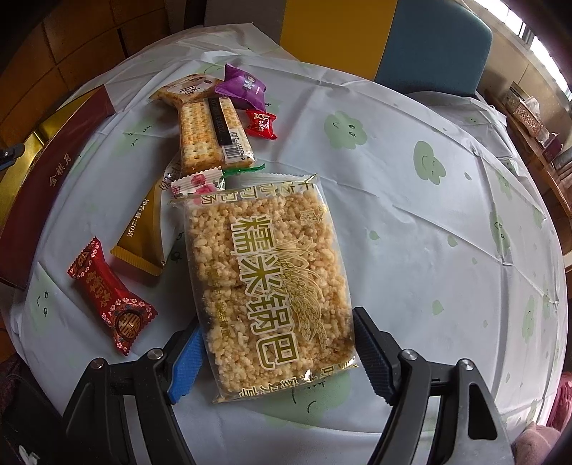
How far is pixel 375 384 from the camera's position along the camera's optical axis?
7.2 centimetres

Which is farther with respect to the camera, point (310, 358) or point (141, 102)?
point (141, 102)

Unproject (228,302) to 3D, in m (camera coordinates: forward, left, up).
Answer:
(0.094, 0.023, -0.024)

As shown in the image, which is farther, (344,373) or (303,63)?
(303,63)

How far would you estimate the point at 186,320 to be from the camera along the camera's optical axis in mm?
115

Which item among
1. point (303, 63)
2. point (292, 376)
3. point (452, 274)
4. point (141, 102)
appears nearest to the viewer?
point (292, 376)

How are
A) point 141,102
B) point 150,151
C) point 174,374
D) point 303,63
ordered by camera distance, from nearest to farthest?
point 174,374
point 150,151
point 141,102
point 303,63

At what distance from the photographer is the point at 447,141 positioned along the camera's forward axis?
201 millimetres

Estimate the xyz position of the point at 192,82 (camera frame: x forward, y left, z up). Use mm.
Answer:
(175, 97, 184)

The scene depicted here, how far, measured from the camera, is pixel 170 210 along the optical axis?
12.8 centimetres

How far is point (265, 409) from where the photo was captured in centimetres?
9.9

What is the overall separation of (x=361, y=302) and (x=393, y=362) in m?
0.060

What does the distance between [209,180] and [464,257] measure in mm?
210

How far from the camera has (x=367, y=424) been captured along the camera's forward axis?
0.095 meters

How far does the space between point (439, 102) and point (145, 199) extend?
83.0 cm

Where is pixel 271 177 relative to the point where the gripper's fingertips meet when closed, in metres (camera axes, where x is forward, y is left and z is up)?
(0.013, 0.007, 0.085)

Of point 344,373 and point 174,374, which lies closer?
point 174,374

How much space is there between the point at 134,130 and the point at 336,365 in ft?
0.895

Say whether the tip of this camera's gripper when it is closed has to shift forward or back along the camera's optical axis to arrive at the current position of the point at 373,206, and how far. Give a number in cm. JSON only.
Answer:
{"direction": "forward", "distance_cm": 2.5}

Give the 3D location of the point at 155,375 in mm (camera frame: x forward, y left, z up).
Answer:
(60, 45, -45)

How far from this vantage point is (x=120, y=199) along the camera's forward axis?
0.141 meters

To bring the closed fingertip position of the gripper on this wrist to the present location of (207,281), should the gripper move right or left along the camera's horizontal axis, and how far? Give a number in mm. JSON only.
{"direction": "left", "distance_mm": 35}

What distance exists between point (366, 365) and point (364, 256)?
74mm

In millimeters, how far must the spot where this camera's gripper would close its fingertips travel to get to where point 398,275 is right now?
82

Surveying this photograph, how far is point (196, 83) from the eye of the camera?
0.173 metres

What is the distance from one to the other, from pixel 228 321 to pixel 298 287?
0.035 metres

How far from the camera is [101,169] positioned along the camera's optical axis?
151mm
